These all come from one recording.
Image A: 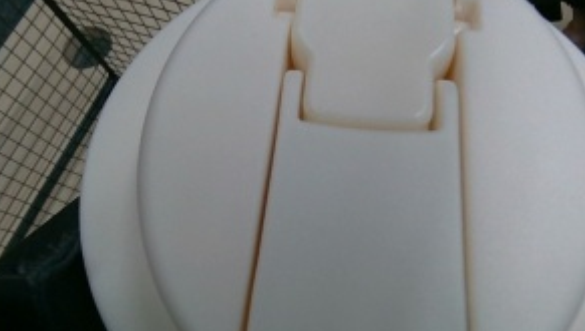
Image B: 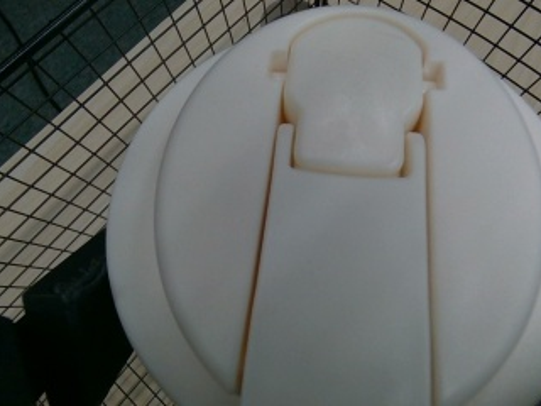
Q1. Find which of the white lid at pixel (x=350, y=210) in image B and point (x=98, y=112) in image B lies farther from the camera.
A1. point (x=98, y=112) in image B

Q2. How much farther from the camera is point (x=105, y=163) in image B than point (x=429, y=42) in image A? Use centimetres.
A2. 22.5

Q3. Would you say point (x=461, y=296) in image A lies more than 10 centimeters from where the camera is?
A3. No.

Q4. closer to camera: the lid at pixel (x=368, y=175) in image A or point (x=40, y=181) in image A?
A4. lid at pixel (x=368, y=175) in image A

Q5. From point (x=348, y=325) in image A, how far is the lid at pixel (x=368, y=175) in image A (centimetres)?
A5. 1.8

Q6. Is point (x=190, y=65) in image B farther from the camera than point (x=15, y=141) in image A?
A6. No.

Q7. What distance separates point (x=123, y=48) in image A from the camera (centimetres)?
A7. 42.8

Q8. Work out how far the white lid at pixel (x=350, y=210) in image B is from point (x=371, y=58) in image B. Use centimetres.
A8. 3.0

